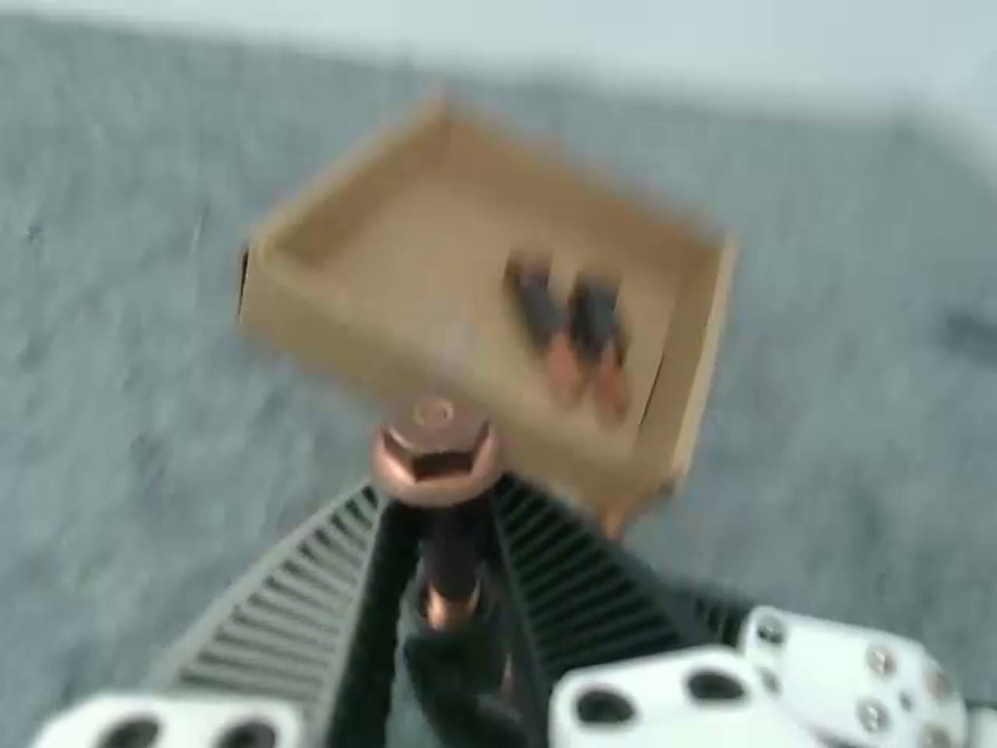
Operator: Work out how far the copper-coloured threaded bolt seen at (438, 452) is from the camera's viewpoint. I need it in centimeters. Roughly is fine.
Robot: Looks like 11 cm.
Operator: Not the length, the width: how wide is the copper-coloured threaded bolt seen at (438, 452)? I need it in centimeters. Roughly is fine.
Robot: 2 cm, roughly.
